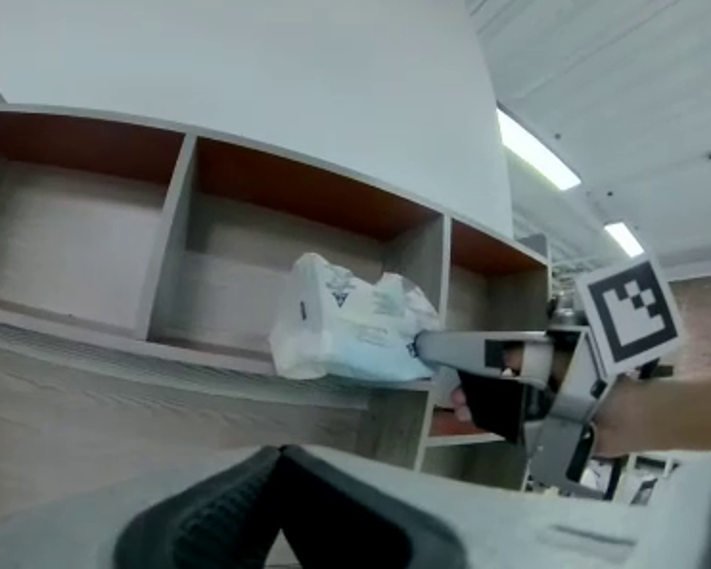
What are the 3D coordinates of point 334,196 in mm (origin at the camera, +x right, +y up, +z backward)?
(-24, 110, -356)

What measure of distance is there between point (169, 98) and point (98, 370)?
0.42m

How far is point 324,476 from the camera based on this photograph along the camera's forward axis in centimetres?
7.7

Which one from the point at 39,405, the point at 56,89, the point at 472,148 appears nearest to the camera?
the point at 39,405

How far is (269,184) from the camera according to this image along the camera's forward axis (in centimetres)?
33.5

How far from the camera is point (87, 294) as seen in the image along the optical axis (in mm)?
264

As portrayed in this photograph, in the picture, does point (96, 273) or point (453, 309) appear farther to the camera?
point (453, 309)

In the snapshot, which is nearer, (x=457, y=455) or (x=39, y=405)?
(x=39, y=405)

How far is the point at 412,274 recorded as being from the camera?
40.0 centimetres

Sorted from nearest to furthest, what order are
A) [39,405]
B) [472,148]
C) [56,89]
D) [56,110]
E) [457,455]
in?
[56,110], [39,405], [56,89], [457,455], [472,148]

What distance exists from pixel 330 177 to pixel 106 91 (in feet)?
1.29

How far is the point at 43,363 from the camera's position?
21.9 cm

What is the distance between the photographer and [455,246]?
1.523 feet

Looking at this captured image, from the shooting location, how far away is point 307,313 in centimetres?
20.6

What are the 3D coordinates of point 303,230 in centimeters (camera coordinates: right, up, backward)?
(-7.4, 8.0, -41.9)

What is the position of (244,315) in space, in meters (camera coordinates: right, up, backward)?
(-0.146, -0.040, -0.361)

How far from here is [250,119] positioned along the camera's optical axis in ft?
1.33

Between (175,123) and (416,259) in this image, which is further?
(416,259)

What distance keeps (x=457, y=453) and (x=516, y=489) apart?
0.419 feet

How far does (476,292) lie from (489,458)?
0.31m

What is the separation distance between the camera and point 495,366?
7.91 inches

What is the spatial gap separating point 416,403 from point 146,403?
33.6 centimetres

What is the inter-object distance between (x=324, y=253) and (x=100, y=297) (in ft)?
1.04
